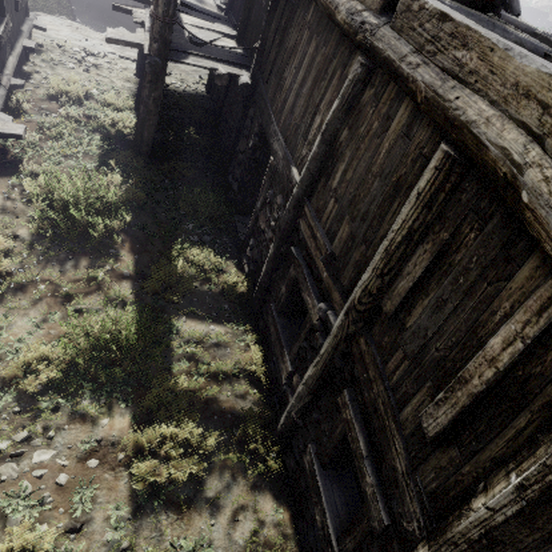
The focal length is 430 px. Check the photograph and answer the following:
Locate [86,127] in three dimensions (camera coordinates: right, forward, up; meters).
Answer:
(-4.57, 11.07, 3.66)

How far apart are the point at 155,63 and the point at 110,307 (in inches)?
213

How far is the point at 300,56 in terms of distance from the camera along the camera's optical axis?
7.39 meters

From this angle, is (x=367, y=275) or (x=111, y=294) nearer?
(x=367, y=275)

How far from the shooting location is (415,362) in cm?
381

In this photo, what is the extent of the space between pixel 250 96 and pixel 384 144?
630 centimetres

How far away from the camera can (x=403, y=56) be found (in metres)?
4.34

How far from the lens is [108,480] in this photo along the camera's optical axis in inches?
217

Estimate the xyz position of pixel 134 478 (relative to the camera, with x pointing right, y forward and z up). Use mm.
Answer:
(-1656, 5412, -2410)

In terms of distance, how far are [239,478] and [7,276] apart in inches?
189

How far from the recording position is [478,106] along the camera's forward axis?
10.8 ft

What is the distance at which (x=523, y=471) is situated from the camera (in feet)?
8.45

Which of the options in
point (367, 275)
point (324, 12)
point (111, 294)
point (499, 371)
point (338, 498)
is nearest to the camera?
point (499, 371)

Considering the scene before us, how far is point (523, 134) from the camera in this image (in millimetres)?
2912

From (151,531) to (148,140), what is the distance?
8307mm

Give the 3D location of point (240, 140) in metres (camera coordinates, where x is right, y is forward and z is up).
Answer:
(-0.78, 10.14, 3.19)

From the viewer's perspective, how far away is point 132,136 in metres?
11.2

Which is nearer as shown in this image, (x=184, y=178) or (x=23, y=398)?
(x=23, y=398)

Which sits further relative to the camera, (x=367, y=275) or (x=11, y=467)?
(x=11, y=467)

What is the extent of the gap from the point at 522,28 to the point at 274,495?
11.8 meters

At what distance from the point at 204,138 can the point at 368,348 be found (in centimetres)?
941

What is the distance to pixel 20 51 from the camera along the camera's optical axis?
38.3ft

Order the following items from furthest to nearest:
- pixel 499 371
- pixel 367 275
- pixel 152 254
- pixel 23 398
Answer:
pixel 152 254 > pixel 23 398 > pixel 367 275 > pixel 499 371
